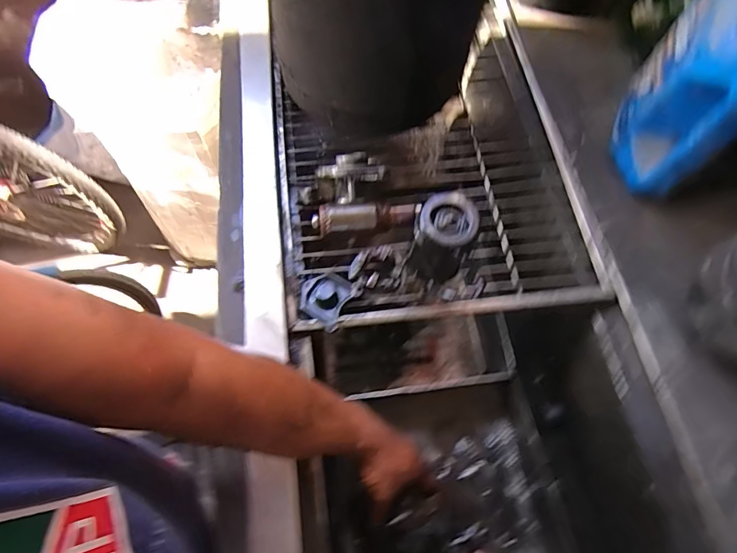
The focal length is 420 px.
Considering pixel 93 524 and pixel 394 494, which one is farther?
pixel 394 494

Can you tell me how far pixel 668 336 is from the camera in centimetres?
54.7

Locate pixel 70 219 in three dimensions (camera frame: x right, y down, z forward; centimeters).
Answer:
(-93.2, -17.9, 125.0)

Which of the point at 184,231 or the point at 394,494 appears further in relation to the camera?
the point at 184,231

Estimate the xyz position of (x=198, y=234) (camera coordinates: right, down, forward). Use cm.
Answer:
(-55.3, -13.8, 132.7)

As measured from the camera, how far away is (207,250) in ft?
4.522

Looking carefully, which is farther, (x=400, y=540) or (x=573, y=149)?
(x=573, y=149)

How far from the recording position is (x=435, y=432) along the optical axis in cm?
64.6

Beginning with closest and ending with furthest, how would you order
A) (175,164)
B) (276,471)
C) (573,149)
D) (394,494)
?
(276,471)
(394,494)
(573,149)
(175,164)

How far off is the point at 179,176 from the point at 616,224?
93.5 cm

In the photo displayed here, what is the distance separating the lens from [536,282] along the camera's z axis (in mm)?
578

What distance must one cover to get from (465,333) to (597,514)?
29.7 centimetres

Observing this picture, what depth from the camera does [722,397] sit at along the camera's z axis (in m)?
0.525

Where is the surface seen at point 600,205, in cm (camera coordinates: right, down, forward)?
(32.6, -10.2, 61.9)

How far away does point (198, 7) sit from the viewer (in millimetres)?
938

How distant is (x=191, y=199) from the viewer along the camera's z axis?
3.629 feet

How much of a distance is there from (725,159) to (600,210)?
0.496ft

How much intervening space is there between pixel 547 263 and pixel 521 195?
0.366 ft

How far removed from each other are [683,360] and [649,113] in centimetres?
31.4

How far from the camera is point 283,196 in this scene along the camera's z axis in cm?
60.0

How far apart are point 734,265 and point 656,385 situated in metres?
0.159

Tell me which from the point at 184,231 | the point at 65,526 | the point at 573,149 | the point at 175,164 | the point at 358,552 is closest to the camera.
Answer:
the point at 65,526

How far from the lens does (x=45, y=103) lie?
1.446m
